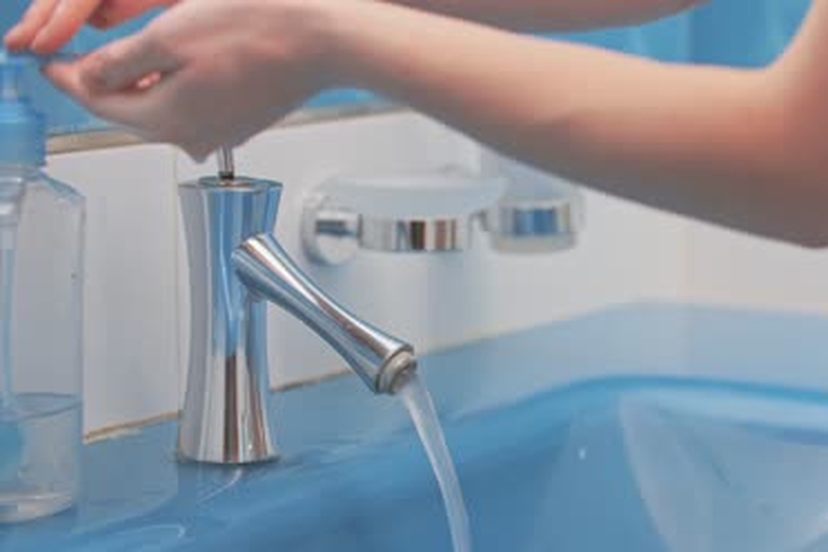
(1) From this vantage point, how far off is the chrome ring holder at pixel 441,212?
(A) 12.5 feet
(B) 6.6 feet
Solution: B
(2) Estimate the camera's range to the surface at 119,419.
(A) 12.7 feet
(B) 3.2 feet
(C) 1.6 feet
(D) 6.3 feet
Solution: D
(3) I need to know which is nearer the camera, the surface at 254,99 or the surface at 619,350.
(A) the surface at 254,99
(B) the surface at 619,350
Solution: A
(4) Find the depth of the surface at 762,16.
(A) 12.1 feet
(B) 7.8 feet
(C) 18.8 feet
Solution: B
